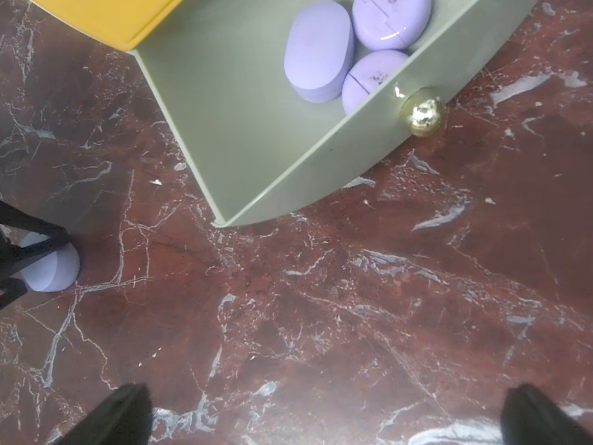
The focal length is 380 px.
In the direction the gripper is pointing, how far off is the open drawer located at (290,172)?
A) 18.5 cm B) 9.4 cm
B
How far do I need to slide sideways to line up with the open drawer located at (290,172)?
left: 1.6 cm
